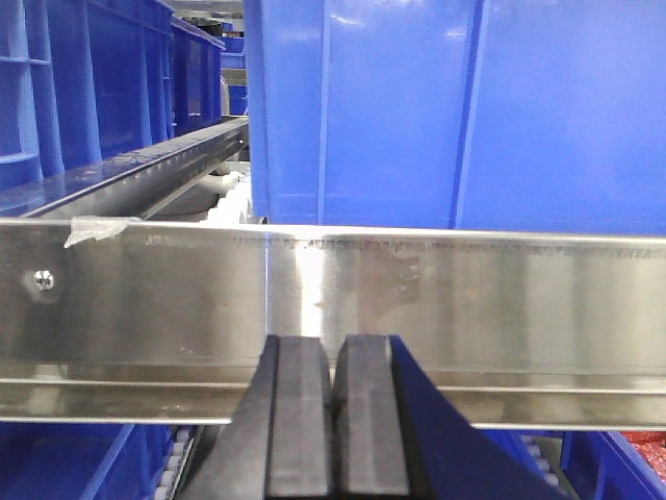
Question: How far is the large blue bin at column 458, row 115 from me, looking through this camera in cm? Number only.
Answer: 24.4

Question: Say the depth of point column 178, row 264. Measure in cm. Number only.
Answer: 22.8

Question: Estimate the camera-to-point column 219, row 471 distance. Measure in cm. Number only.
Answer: 7.4

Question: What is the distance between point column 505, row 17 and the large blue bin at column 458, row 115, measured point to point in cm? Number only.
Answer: 4.7

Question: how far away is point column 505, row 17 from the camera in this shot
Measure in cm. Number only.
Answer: 23.5

